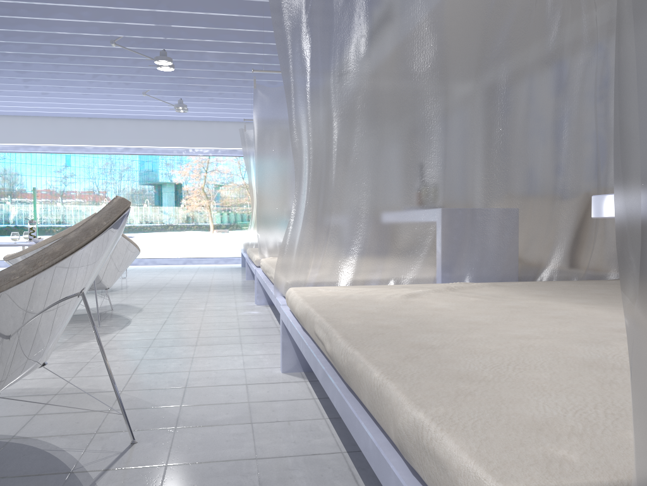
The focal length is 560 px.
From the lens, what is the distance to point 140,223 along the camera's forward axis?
11105 mm

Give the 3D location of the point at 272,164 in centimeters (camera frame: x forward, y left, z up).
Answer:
(475, 43, 66)

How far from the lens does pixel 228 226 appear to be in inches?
449

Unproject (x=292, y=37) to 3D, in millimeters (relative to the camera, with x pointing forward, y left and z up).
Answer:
(2580, 144, 947)

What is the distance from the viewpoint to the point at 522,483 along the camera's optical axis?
0.58m

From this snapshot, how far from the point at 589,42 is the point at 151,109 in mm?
7202

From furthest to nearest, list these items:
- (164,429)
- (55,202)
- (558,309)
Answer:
(55,202) → (164,429) → (558,309)

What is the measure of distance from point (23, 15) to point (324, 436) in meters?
4.71

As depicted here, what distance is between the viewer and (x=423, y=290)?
7.01 ft

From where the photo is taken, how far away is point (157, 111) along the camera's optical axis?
9.02 meters

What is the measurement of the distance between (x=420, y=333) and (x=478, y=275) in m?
1.48

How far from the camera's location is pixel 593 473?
601 mm

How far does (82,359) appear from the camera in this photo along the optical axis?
2805 mm

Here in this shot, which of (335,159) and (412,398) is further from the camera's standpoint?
(335,159)

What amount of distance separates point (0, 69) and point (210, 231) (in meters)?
5.43

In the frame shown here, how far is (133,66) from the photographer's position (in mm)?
6282

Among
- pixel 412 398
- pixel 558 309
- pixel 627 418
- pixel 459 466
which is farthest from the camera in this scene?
pixel 558 309

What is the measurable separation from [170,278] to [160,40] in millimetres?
2955

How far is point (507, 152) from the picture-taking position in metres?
2.74

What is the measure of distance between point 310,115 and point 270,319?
1.87 metres

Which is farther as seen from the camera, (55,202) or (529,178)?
(55,202)

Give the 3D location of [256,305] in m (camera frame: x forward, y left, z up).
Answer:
(4.71, 0.57, -0.52)
